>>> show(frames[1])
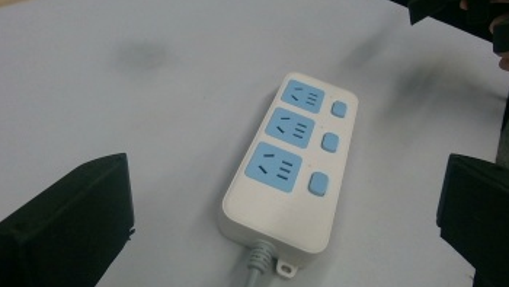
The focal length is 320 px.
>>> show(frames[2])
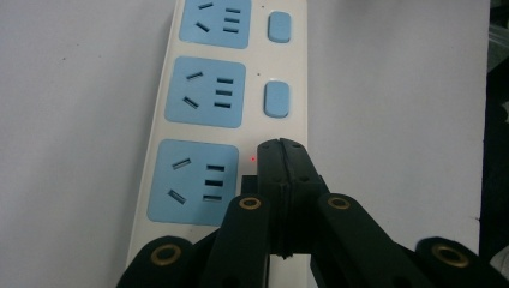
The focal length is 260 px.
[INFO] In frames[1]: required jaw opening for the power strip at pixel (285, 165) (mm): 69
